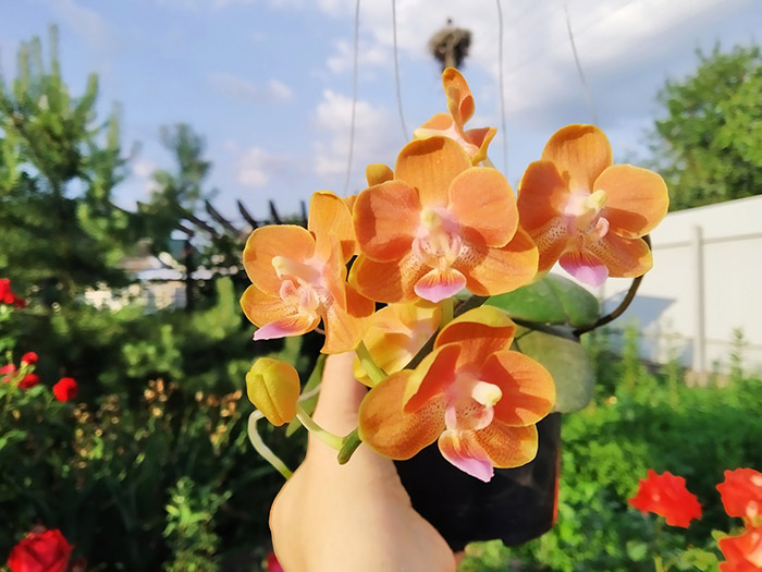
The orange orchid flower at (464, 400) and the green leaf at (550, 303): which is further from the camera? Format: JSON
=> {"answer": "green leaf"}
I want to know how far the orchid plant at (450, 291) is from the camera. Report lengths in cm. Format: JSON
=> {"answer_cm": 28}
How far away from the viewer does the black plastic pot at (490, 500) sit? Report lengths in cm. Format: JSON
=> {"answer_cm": 48}
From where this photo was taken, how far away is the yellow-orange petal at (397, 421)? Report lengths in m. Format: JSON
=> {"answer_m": 0.28}
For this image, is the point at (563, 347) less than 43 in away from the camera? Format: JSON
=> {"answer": true}
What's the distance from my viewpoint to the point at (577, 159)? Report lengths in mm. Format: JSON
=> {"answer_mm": 312}
